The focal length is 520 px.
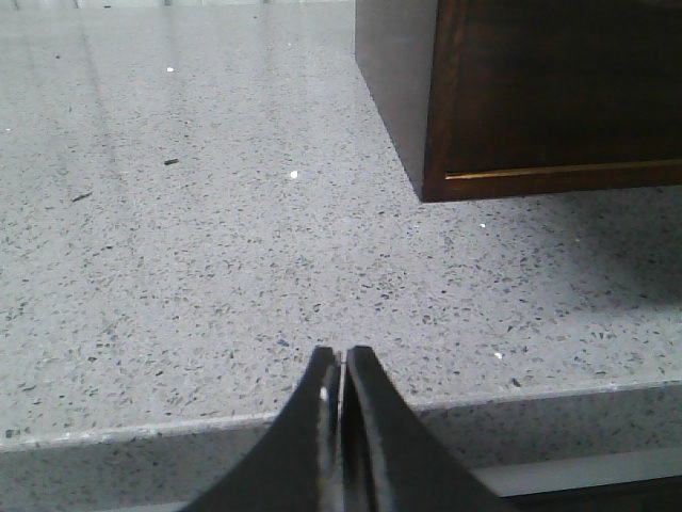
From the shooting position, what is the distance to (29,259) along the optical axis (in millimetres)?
235

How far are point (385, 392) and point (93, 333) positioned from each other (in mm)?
146

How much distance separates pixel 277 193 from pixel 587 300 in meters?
0.156

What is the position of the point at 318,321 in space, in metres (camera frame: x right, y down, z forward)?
(-0.009, 0.033, 0.199)

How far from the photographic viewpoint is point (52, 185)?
290 millimetres

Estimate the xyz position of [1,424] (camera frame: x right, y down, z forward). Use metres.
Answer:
(-0.107, 0.059, 0.166)

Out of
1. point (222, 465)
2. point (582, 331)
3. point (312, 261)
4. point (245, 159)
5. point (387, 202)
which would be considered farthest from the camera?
point (245, 159)

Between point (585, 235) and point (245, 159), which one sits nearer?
point (585, 235)

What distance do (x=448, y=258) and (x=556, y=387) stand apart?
7.2 centimetres

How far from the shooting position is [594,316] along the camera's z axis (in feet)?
0.651

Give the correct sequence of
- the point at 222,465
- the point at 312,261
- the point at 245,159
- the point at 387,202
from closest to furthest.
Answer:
1. the point at 222,465
2. the point at 312,261
3. the point at 387,202
4. the point at 245,159

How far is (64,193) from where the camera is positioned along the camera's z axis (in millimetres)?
282

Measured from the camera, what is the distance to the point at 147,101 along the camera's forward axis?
393 mm

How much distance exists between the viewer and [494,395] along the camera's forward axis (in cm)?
17.1

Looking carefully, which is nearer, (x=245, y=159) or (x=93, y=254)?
(x=93, y=254)

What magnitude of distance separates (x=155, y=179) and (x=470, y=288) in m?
0.183

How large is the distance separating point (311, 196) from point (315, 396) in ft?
0.631

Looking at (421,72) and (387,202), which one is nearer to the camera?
(421,72)

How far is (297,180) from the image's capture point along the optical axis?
0.948 ft

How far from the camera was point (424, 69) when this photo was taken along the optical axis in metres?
0.239

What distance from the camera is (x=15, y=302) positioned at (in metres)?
0.212

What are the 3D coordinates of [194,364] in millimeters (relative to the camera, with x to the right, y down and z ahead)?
(-51, 45, 184)

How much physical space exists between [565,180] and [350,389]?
209 mm
